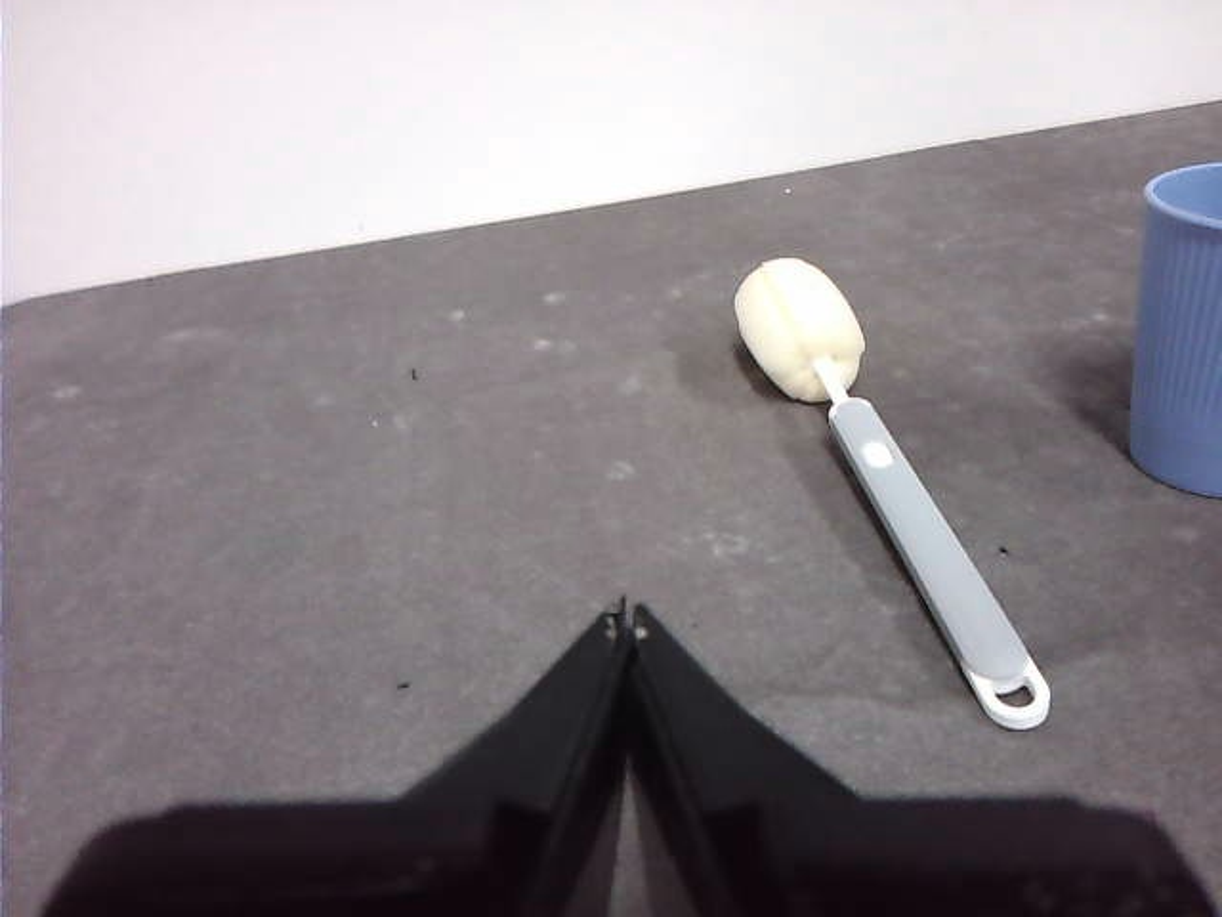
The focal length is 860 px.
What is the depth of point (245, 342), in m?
0.563
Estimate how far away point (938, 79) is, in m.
0.749
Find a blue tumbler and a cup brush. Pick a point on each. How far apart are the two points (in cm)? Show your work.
Blue tumbler: pixel (1184, 325), depth ≈ 30.5 cm
Cup brush: pixel (898, 497), depth ≈ 32.1 cm
Gap across the image ≈ 11.2 cm
Depth gap = 32.1 - 30.5 = 1.6 cm
Distance = √(gap across the image² + depth gap²) = √(11.2² + 1.6²) = 11.3 cm
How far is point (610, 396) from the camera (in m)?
0.452
